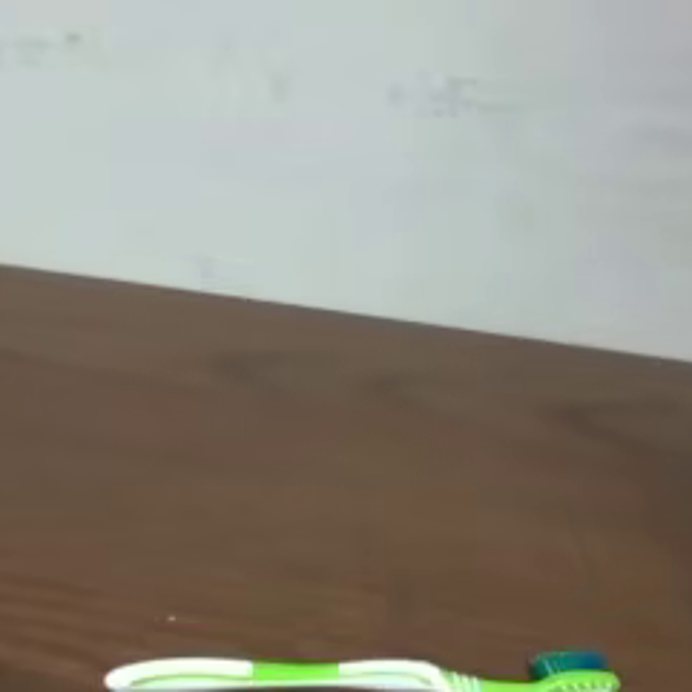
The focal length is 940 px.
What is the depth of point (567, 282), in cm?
59.7
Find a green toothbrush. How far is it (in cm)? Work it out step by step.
Location: (569, 679)
Opposite edges: (107, 677), (615, 677)
Span in pixels = 615 - 107 = 508 px
True span ~ 18.8 cm
Depth = focal length * true span / span in pixels = 940 * 18.8 / 508 = 34.8 cm
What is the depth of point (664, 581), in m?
0.415
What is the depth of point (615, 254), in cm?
58.5
